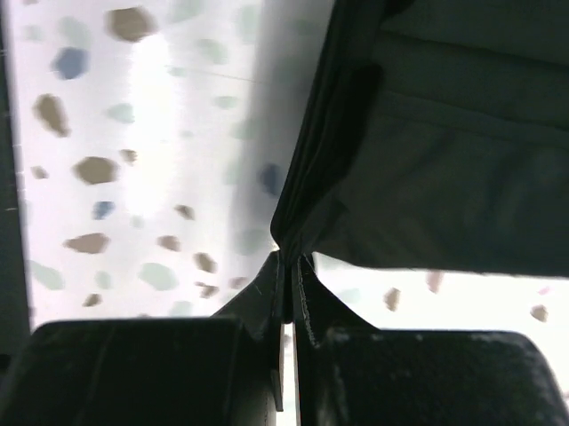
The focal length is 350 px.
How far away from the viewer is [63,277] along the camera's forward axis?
0.618ft

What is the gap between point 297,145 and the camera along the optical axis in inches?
7.09

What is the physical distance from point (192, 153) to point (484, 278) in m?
0.204

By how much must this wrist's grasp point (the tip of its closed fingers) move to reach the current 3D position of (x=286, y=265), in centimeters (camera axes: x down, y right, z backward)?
(0.0, 0.0, 1.7)

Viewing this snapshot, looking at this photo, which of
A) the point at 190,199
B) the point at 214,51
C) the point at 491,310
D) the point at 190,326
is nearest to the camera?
the point at 190,326

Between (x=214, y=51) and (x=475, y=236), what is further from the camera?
(x=475, y=236)

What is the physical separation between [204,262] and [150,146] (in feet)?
0.226

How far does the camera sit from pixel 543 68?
187 mm

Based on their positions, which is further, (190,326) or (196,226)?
(196,226)

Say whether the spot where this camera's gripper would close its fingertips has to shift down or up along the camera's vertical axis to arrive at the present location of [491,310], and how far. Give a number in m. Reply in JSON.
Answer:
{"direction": "down", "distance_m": 0.047}

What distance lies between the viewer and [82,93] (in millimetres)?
160

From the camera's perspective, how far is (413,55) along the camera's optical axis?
17.6cm

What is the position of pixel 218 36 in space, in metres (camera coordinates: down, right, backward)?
(-0.085, -0.034, -0.161)

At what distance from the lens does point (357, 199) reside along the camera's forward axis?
199 millimetres

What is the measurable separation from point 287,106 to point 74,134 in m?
0.104

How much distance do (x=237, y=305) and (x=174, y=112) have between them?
0.383 ft

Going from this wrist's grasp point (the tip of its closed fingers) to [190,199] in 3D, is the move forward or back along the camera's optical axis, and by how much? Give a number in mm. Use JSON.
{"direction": "forward", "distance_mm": 36}

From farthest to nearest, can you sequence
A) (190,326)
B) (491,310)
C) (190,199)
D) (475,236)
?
1. (491,310)
2. (475,236)
3. (190,199)
4. (190,326)

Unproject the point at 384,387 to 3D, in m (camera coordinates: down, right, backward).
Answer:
(0.015, 0.008, -0.030)

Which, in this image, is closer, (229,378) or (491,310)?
(229,378)

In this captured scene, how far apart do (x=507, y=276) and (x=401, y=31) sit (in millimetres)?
176

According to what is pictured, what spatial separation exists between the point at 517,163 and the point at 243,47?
0.169 meters

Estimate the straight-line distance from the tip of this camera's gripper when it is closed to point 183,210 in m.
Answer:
0.071

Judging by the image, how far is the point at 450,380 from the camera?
0.031m

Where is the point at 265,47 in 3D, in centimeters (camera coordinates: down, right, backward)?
(-8.2, -1.3, -16.6)

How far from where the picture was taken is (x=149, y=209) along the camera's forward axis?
18.4cm

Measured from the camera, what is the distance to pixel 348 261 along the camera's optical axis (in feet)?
0.698
